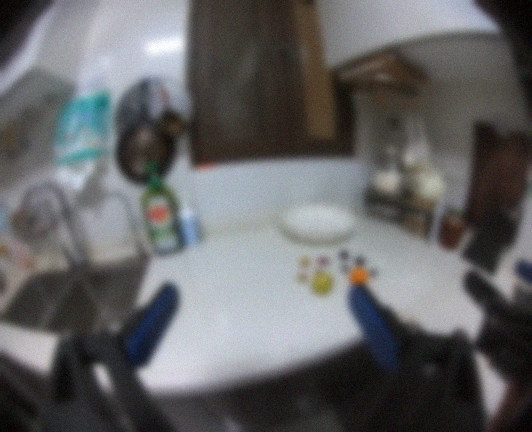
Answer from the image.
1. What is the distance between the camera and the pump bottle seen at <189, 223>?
roughly 631 mm
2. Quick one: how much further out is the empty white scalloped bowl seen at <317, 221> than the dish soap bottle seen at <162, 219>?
roughly 210 mm
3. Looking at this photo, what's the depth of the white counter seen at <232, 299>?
roughly 431 mm
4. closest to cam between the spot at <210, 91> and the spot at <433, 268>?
the spot at <433, 268>
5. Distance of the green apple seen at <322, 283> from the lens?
roughly 415 mm
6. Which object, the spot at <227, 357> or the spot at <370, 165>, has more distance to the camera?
the spot at <370, 165>
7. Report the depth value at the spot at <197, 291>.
roughly 458 mm
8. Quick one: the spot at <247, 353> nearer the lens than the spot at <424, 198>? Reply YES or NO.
YES
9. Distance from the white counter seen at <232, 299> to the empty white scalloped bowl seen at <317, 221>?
roughly 497 mm
